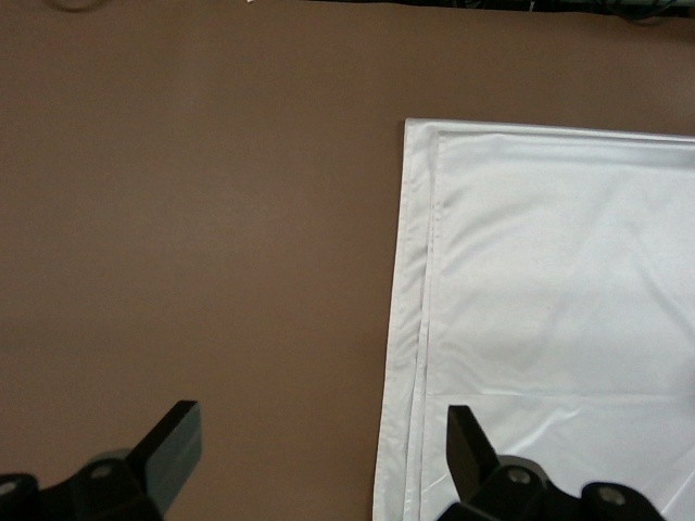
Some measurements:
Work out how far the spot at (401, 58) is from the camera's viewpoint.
0.566m
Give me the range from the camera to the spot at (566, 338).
0.572m
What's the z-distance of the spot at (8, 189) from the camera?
0.570m
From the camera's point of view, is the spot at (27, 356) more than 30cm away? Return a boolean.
true
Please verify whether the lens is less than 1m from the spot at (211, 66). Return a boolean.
true
